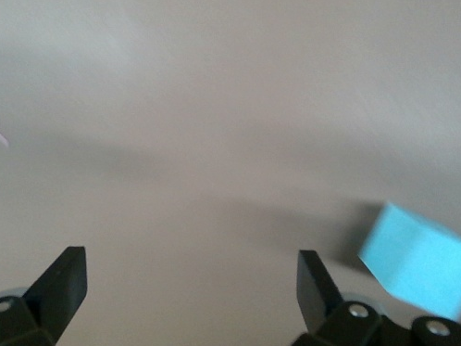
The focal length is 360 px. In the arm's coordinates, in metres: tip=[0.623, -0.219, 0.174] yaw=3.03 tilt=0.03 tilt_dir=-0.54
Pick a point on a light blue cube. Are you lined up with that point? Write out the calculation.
Light blue cube: pixel (422, 259)
Spot straight below the gripper: (210, 183)
Gap right in the image ≈ 0.167 m
Gap up in the image ≈ -0.049 m
Image right, in the arm's axes = (cos(yaw), sin(yaw)) = (cos(3.03), sin(3.03)) = (-0.994, 0.111)
Image up, in the arm's axes = (-sin(yaw), cos(yaw)) = (-0.111, -0.994)
Move = gap right × image right + gap up × image up = 0.167 × (-0.994, 0.111) + (-0.049) × (-0.111, -0.994) = (-0.161, 0.067) m
Target = tip + move = (0.623, -0.219) + (-0.161, 0.067) = (0.462, -0.152) m
Distance to move = √((-0.161)² + 0.067²) = 0.174 m
Lined up (within 0.02 m)? 0.174 ≥ 0.02, so no
